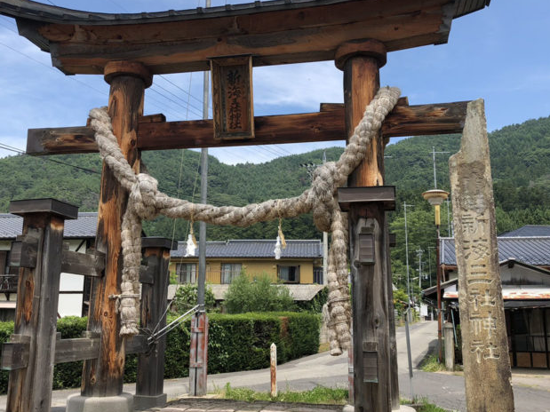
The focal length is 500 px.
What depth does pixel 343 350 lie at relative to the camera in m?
5.46

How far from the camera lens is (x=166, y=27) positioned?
6.86 metres

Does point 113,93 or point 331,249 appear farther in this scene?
point 113,93

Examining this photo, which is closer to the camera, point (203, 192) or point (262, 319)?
point (203, 192)

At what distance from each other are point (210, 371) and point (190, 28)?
40.8 feet

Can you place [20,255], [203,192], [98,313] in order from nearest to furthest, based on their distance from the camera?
[20,255], [98,313], [203,192]

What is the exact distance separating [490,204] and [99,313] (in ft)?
16.4

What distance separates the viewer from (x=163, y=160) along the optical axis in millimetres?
43238

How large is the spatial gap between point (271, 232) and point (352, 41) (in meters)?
42.3

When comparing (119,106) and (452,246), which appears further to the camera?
(452,246)

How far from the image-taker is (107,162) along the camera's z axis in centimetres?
686

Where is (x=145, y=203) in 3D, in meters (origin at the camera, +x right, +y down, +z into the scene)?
(-1.74, -0.03, 6.68)

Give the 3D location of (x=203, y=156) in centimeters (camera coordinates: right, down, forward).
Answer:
(-195, -133, 1348)

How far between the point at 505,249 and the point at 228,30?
2198 cm

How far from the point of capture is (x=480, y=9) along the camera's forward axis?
637cm

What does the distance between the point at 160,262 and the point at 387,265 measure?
3.74 metres

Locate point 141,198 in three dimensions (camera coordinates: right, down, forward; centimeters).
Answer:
(-179, -10, 666)

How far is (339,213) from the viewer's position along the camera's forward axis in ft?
19.5

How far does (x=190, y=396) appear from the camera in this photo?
1048 centimetres

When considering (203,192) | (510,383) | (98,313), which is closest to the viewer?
(510,383)

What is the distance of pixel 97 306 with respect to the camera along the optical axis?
671 cm

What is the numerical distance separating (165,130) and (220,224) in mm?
1722

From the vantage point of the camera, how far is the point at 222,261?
35.3 meters
